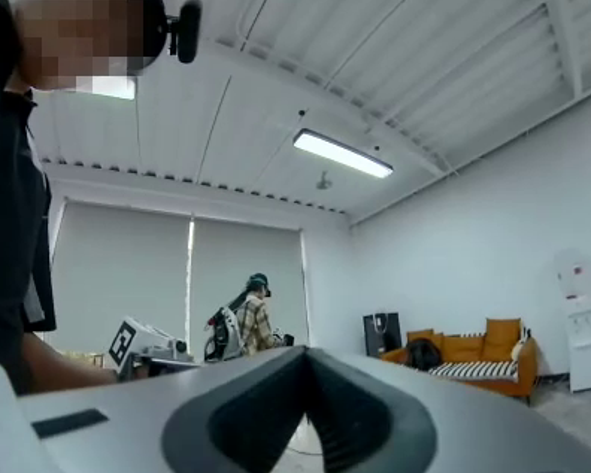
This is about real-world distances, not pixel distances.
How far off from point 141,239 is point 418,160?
388.3 cm

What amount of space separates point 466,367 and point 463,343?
40.4 centimetres

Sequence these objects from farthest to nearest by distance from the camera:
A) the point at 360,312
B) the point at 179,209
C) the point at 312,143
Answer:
1. the point at 360,312
2. the point at 179,209
3. the point at 312,143

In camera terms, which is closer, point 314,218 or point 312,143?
point 312,143

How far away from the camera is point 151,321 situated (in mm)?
2630

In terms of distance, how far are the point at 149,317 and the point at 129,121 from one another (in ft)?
7.775

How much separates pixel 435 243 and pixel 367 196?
4.681ft

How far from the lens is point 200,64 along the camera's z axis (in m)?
1.407

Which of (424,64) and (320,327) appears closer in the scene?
(424,64)

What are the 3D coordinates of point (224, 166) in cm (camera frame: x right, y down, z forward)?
(-94.7, -93.0, 287.9)

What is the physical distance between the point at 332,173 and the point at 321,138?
1.235 meters

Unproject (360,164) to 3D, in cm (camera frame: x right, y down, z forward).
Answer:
(71.4, -80.2, 237.3)

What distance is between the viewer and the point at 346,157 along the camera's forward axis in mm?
2227

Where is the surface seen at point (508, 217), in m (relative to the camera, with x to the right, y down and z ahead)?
(2.622, -0.251, 2.110)

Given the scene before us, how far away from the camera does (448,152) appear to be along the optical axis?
2680 mm

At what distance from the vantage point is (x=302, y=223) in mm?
4030

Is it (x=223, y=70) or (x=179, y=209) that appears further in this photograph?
(x=179, y=209)

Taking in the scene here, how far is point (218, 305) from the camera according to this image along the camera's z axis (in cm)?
311.1

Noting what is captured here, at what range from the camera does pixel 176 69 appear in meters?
1.531

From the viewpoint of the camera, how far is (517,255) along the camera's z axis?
1971 millimetres

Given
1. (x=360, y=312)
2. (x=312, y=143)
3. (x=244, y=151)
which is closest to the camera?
(x=312, y=143)

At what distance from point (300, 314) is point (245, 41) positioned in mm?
3607

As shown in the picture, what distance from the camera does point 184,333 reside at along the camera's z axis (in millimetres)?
2781
